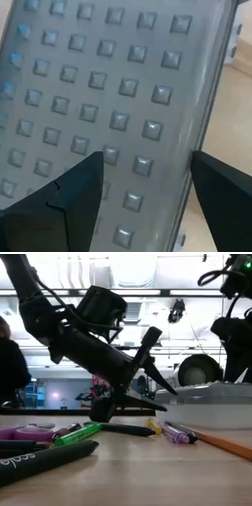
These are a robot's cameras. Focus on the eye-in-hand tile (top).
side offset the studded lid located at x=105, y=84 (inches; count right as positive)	-1
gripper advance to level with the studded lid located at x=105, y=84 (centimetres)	3
